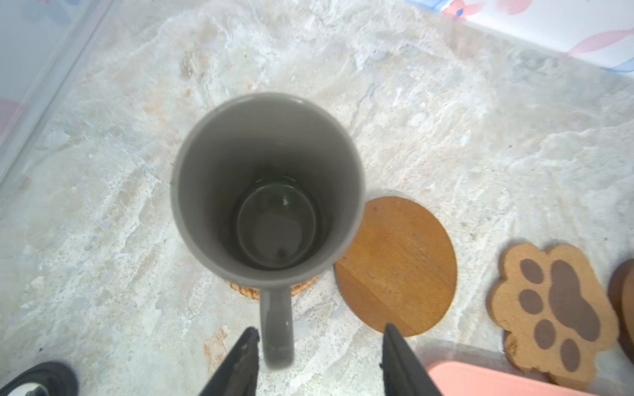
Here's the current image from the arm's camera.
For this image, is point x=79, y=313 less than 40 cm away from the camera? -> Yes.
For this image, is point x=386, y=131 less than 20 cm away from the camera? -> No.
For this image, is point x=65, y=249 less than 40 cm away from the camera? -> Yes.
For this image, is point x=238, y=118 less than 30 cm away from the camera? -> Yes.
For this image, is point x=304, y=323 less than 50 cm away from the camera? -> Yes.
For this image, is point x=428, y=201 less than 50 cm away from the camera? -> Yes.
